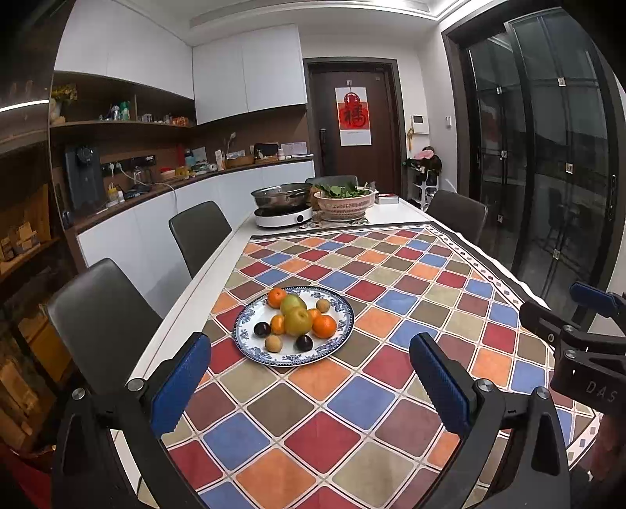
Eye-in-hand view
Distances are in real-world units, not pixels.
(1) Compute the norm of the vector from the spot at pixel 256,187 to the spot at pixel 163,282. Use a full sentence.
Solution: The spot at pixel 163,282 lies at a distance from the spot at pixel 256,187 of about 4.0 feet.
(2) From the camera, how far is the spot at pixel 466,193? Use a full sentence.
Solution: The spot at pixel 466,193 sits 5.6 feet from the camera.
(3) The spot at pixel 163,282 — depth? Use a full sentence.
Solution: Looking through the camera, the spot at pixel 163,282 is about 3.7 feet away.
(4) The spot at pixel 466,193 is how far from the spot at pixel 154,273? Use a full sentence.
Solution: The spot at pixel 154,273 and the spot at pixel 466,193 sit about 7.7 feet from each other.
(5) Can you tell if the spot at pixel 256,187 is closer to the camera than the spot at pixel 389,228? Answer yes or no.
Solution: no
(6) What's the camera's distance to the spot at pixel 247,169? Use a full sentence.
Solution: Seen from the camera, the spot at pixel 247,169 lies at a depth of 6.4 feet.
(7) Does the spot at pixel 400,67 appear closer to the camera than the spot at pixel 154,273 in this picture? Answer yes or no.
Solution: no
